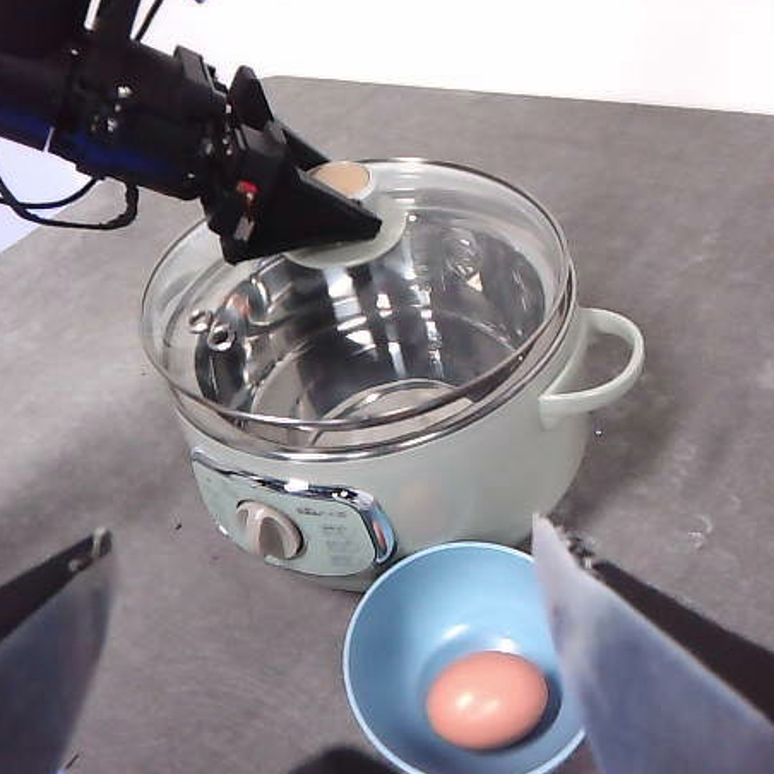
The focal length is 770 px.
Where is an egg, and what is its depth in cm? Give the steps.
Pixel: (485, 701)
Edges: (427, 700), (547, 700)
Span in the image = 547 - 427 = 120 px
True span ~ 5.6 cm
Depth = focal length * true span / span in the image = 770 * 5.6 / 120 = 35.9 cm
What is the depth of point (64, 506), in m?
0.566
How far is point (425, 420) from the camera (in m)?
0.357
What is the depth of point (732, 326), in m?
0.540
